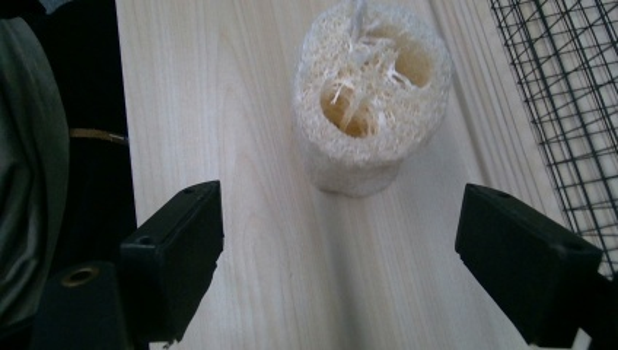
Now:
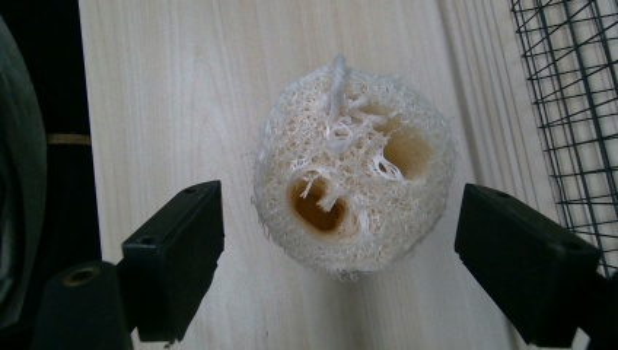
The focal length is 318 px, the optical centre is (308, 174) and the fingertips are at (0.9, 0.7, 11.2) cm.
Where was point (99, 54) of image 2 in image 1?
[134, 40]
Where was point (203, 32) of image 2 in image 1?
[225, 18]
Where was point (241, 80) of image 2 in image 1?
[260, 57]
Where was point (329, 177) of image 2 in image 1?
[352, 87]
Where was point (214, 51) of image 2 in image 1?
[236, 34]
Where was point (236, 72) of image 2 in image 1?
[256, 50]
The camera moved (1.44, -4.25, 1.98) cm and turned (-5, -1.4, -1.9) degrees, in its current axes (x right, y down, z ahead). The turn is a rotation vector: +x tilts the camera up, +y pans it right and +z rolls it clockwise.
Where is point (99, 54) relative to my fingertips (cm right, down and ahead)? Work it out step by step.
In image 1: (134, 40)
Lens distortion: small
Corrected for the turn = (134, 40) rotated by (5, 1.4, 1.9) degrees = (142, 2)
Parallax in y = 2 - 54 = -52 px
Pixels from centre = 2 - 174 = -172 px
Depth = (focal length * move down - pixels from centre * move ahead) / parallax = (318 * (-4.25) - (-172) * 1.98) / (-52) = (-1351.5 - (-340.56)) / (-52) = -1010.94 / (-52) = 19.4 cm
Right of the camera ≈ -12.9 cm
Down from the camera ≈ -7.4 cm
From the fingertips = (right, down, depth) - fingertips = (-12.9, -7.4, 19.4) - (0.9, 0.7, 11.2) = (-13.8, -8.1, 8.2) cm
Would closing now pinch that exact spot? no
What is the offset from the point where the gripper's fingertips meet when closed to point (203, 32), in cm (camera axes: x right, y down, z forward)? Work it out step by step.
In image 1: (225, 18)
Lens distortion: small
Corrected for the turn = (225, 18) rotated by (5, 1.4, 1.9) degrees = (235, -20)
Parallax in y = -20 - 32 = -52 px
Pixels from centre = -20 - 174 = -194 px
Depth = (focal length * move down - pixels from centre * move ahead) / parallax = (318 * (-4.25) - (-194) * 1.98) / (-52) = (-1351.5 - (-384.12)) / (-52) = -967.38 / (-52) = 18.6 cm
Right of the camera = (x - centre x) * depth / focal length = (203 - 308) * 18.6 / 318 = -6.1 cm
Down from the camera = (y - centre y) * depth / focal length = (32 - 174) * 18.6 / 318 = -8.3 cm
From the fingertips = (right, down, depth) - fingertips = (-6.1, -8.3, 18.6) - (0.9, 0.7, 11.2) = (-7.0, -9.0, 7.4) cm
Would closing now pinch that exact spot? no
